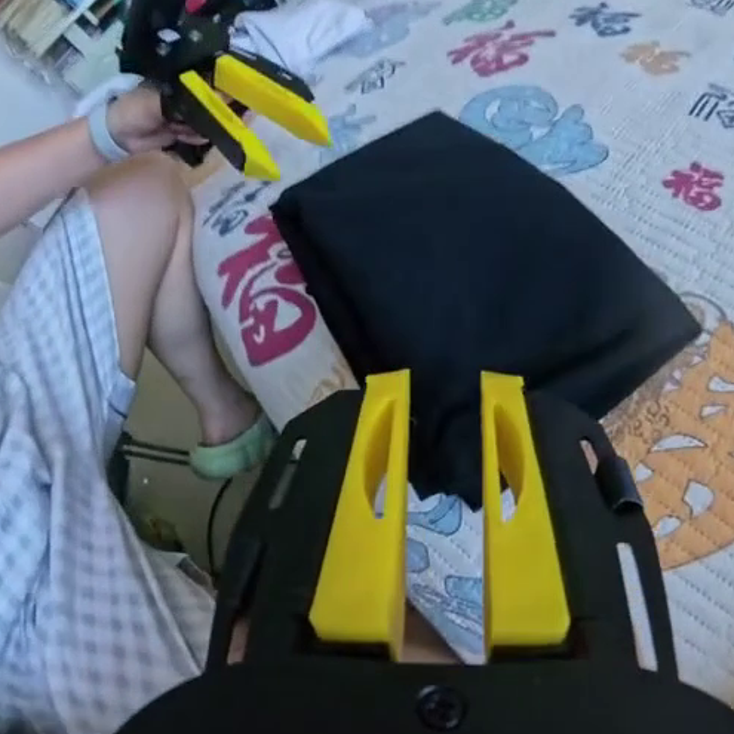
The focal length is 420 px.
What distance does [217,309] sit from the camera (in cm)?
45.4

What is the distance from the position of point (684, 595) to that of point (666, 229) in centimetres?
24.4

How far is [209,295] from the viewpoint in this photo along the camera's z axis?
47.1cm

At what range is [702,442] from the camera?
0.611ft

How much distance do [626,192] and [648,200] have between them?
1.9 centimetres

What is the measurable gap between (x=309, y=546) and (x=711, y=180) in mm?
357

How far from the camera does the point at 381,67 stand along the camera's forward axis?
1.517 feet

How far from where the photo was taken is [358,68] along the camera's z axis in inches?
19.09

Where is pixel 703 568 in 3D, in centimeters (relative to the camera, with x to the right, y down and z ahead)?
(18.2, 11.2, 16.2)

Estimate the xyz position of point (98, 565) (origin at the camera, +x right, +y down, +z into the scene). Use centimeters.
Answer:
(-20.6, 14.1, 25.8)

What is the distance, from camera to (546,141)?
306 mm

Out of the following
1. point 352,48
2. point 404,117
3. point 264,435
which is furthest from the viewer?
point 264,435

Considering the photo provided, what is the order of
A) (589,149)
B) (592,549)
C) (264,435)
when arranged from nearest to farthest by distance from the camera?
(592,549), (589,149), (264,435)

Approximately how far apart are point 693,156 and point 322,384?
0.35 meters

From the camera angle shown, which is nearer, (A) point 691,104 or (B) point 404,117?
(A) point 691,104

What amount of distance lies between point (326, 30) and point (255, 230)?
380mm

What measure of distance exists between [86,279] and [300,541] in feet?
1.58

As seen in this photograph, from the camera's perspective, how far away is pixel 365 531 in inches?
2.90

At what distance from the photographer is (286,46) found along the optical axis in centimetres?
52.8

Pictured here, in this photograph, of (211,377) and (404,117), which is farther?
(211,377)

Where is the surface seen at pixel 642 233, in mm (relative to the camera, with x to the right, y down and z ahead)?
(191, -98, 243)

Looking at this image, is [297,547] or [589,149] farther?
[589,149]

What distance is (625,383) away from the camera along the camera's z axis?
0.679 ft
